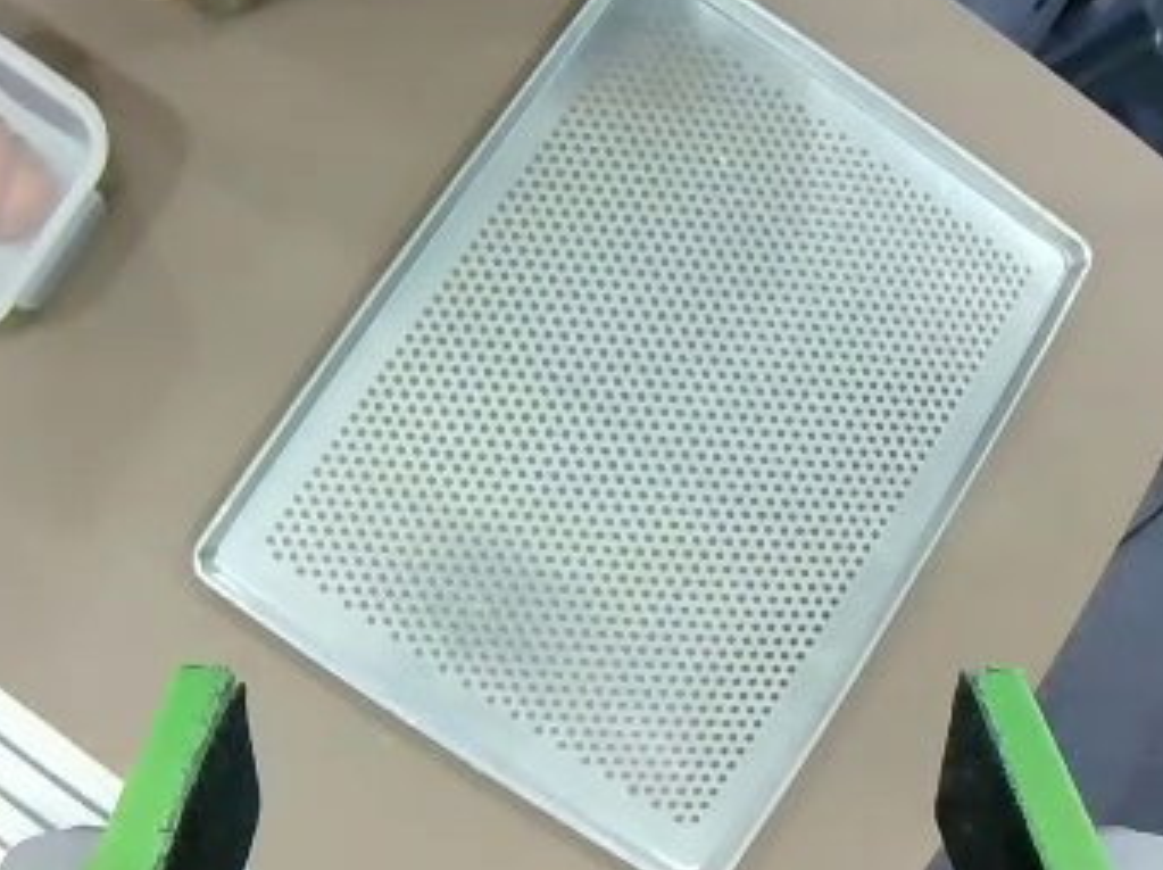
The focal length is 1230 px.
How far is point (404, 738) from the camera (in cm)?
57.9
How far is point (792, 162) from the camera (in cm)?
63.9
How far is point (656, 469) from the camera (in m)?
0.609
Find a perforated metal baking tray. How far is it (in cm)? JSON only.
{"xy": [601, 499], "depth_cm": 60.4}
